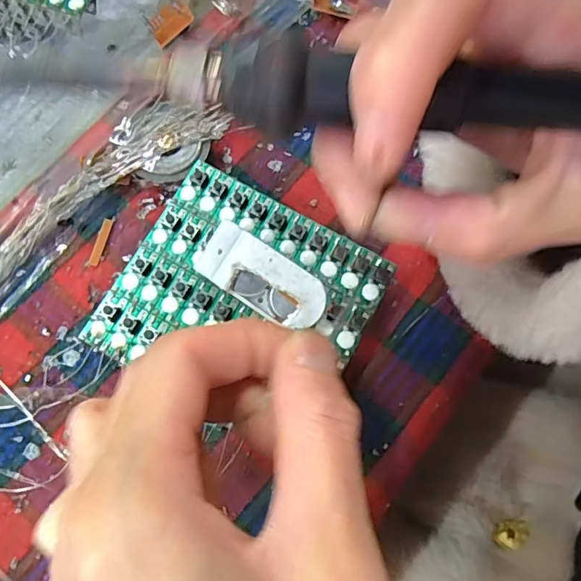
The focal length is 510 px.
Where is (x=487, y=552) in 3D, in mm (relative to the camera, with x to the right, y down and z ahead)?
(92, 123, 248)

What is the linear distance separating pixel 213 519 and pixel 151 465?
1.5 centimetres

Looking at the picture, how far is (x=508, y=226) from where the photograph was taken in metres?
0.121

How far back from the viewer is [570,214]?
12.5 centimetres

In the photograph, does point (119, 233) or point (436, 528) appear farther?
point (436, 528)

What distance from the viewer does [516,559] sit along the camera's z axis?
0.804 ft

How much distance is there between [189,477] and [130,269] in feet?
0.399

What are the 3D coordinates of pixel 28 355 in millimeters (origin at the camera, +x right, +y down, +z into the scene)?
(-107, 26, 202)

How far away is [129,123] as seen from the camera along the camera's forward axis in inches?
8.69

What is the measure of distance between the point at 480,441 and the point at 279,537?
9.01 inches

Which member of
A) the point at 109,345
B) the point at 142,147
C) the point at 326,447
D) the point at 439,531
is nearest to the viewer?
the point at 326,447

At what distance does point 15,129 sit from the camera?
9.08 inches

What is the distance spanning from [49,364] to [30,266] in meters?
0.044

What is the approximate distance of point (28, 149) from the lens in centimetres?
22.8

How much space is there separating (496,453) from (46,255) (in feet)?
0.820

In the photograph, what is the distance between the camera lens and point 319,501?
0.316 feet

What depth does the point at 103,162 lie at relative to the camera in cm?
21.3

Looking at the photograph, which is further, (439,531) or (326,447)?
(439,531)

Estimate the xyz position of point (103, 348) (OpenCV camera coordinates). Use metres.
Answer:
(-0.071, 0.022, 0.191)

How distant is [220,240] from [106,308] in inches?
2.01

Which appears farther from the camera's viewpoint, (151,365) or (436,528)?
(436,528)

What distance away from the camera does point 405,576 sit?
253 mm

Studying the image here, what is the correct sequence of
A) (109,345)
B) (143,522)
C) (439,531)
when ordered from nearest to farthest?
(143,522), (109,345), (439,531)
